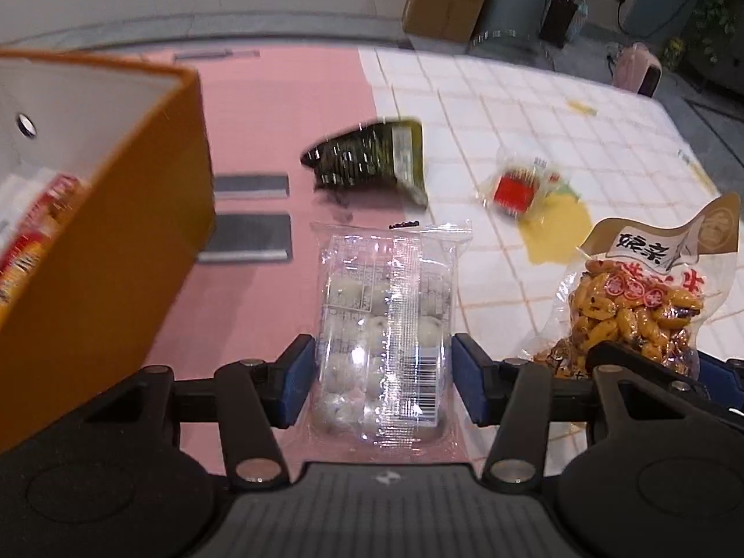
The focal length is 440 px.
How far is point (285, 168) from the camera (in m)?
0.326
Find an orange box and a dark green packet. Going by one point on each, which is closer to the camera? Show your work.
Orange box: at (70, 226), depth ≈ 12.7 cm
Dark green packet: at (368, 158), depth ≈ 31.5 cm
Compare the depths: 12.7 < 31.5
Closer: orange box
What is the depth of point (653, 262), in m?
0.158
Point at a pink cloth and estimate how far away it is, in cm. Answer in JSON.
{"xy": [281, 103], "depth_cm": 37.9}
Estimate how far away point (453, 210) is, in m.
0.331
